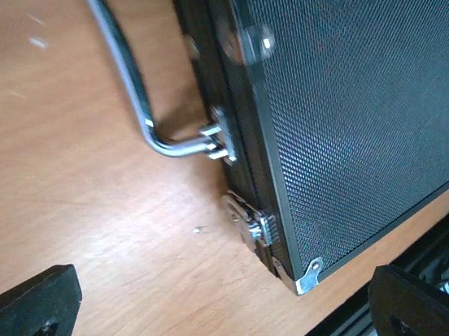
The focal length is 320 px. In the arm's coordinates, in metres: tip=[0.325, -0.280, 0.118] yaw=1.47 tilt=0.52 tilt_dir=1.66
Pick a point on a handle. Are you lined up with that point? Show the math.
Handle: at (206, 144)
Going straight down, the gripper lands at: (134, 177)
Offset right in the picture ≈ 0.036 m
Offset up in the picture ≈ 0.019 m
Picture right, in the arm's axes = (cos(yaw), sin(yaw)) = (cos(1.47), sin(1.47)) = (0.101, 0.995)
Picture up, in the arm's axes = (-sin(yaw), cos(yaw)) = (-0.995, 0.101)
Move = offset right · picture right + offset up · picture up = 0.036 · (0.101, 0.995) + 0.019 · (-0.995, 0.101) = (-0.015, 0.038) m
Target = tip + move = (0.325, -0.280) + (-0.015, 0.038) = (0.310, -0.242) m
Distance to move = √((-0.015)² + 0.038²) = 0.041 m
Lined up (within 0.02 m)? 0.041 ≥ 0.02, so no
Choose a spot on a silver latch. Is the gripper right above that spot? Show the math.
Silver latch: at (251, 221)
Going straight down, the gripper lands at: (134, 177)
Offset right in the picture ≈ 0.055 m
Offset up in the picture ≈ -0.025 m
Picture right, in the arm's axes = (cos(yaw), sin(yaw)) = (cos(1.47), sin(1.47)) = (0.101, 0.995)
Picture up, in the arm's axes = (-sin(yaw), cos(yaw)) = (-0.995, 0.101)
Move = offset right · picture right + offset up · picture up = 0.055 · (0.101, 0.995) + (-0.025) · (-0.995, 0.101) = (0.030, 0.052) m
Target = tip + move = (0.325, -0.280) + (0.030, 0.052) = (0.355, -0.228) m
Distance to move = √(0.030² + 0.052²) = 0.060 m
Lined up (within 0.02 m)? 0.060 ≥ 0.02, so no
